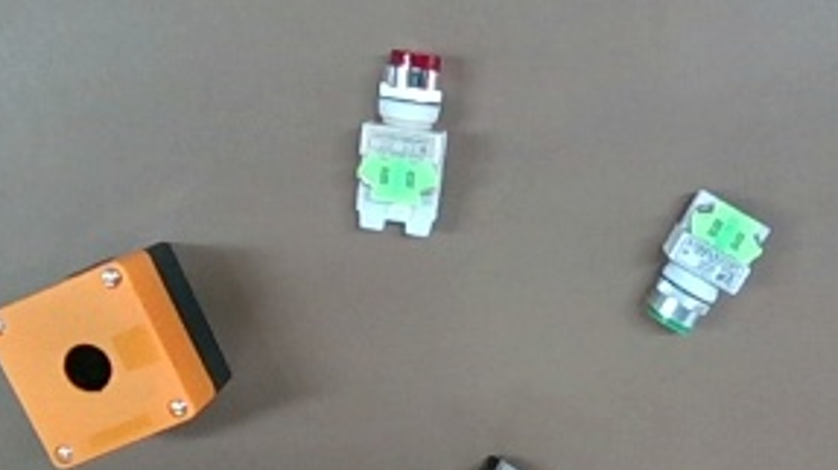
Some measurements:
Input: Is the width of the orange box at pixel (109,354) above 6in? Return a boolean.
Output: False
